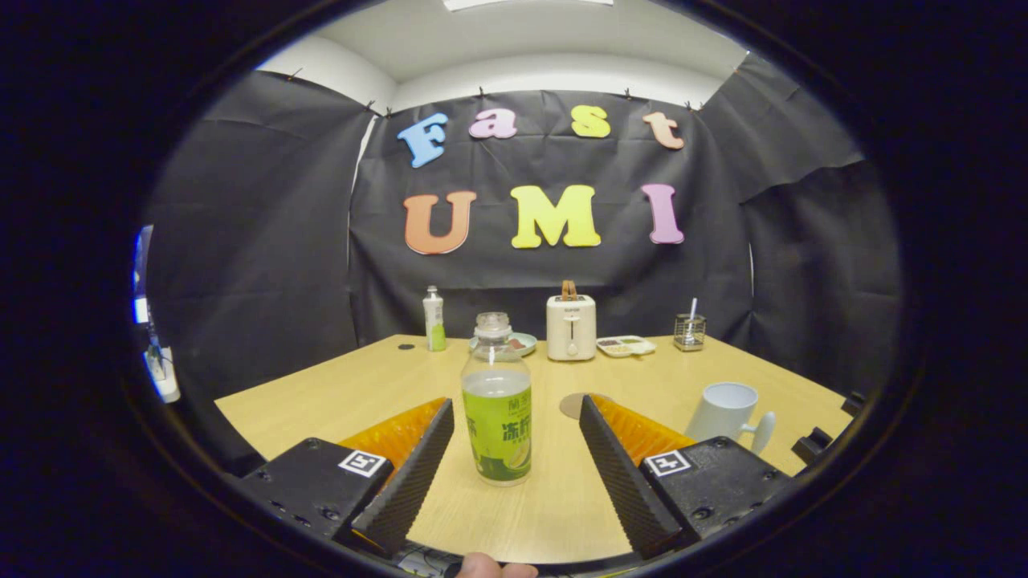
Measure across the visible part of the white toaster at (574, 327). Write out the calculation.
Physical size ≈ 11.5 cm
Edges: (547, 327), (595, 327)
Apparent size = 595 - 547 = 48 px
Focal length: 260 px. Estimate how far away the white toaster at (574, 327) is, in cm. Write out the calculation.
Distance = focal length × physical size / apparent size = 260 × 11.5 / 48 = 62.3 cm
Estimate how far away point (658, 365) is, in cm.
50.6
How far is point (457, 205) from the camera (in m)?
0.923
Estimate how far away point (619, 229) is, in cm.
87.2
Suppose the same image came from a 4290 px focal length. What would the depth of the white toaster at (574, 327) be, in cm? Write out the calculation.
Distance = focal length × physical size / apparent size = 4290 × 11.5 / 48 = 1027.8 cm
